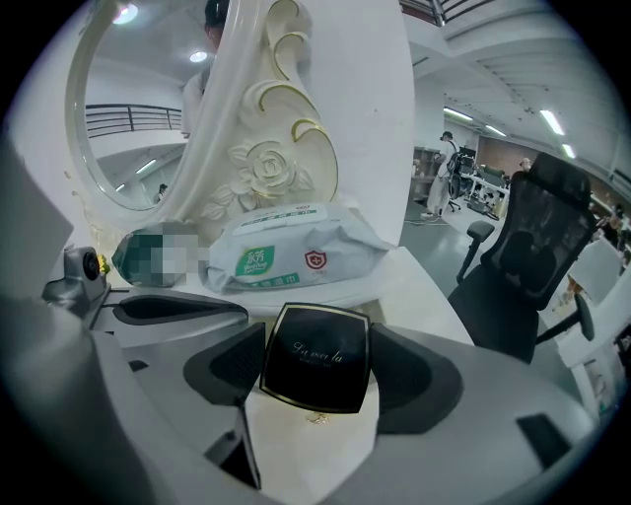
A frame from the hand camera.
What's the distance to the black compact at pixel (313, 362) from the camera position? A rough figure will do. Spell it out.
eight centimetres

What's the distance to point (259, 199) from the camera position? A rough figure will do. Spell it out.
nineteen centimetres

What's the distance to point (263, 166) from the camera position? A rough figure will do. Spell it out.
fifteen centimetres

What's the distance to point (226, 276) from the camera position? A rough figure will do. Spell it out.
eleven centimetres

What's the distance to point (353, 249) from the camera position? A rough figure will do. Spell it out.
twelve centimetres

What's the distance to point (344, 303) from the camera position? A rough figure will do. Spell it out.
thirteen centimetres

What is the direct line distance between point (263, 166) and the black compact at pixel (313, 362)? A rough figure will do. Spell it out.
nineteen centimetres

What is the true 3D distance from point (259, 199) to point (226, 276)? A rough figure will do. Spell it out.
twelve centimetres

